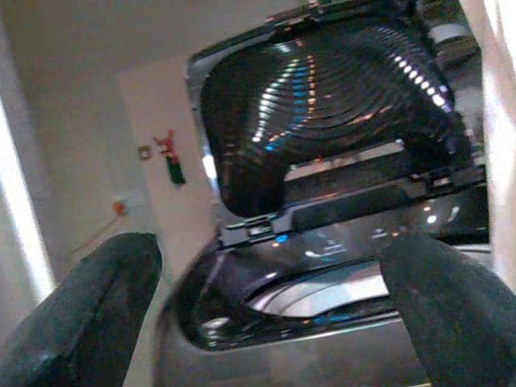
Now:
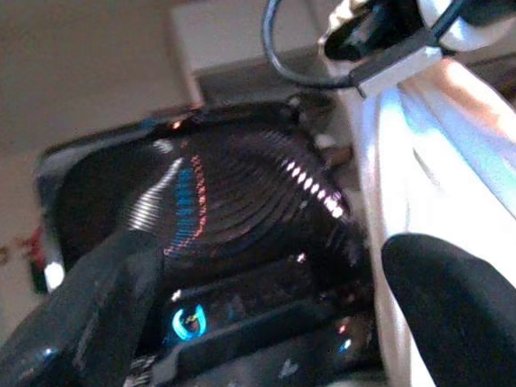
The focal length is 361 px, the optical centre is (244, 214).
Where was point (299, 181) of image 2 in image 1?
[404, 73]
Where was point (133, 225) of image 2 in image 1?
[259, 116]
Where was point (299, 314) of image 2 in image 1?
[392, 191]
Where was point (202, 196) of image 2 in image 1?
[314, 89]
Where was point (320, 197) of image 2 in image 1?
[423, 88]
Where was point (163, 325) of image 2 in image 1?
[280, 192]
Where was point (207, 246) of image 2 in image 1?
[314, 132]
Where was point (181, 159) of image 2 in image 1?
[297, 58]
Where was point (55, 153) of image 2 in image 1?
[200, 57]
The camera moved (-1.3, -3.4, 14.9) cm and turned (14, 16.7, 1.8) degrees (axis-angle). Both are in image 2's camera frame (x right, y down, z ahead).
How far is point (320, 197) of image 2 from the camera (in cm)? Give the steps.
Same point in image 1: (423, 88)
Lens distortion: small
Corrected for the turn = (423, 88) rotated by (-14, -16.7, -1.8) degrees = (298, 185)
Parallax in x = 298 - 320 = -22 px
Pixels from centre = 298 - 244 = 54 px
Depth = (focal length * move right - pixels from centre * move ahead) / parallax = (361 * (-1.3) - 54 * 14.9) / (-22) = (-469.3 - 804.6) / (-22) = -1273.9 / (-22) = 57.9 cm
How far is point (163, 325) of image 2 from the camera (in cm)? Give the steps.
Same point in image 1: (280, 192)
Lens distortion: small
Corrected for the turn = (280, 192) rotated by (-14, -16.7, -1.8) degrees = (174, 282)
Parallax in y = 282 - 325 = -43 px
Pixels from centre = 282 - 214 = 68 px
Depth = (focal length * move down - pixels from centre * move ahead) / parallax = (361 * (-3.4) - 68 * 14.9) / (-43) = (-1227.4 - 1013.2) / (-43) = -2240.6 / (-43) = 52.1 cm
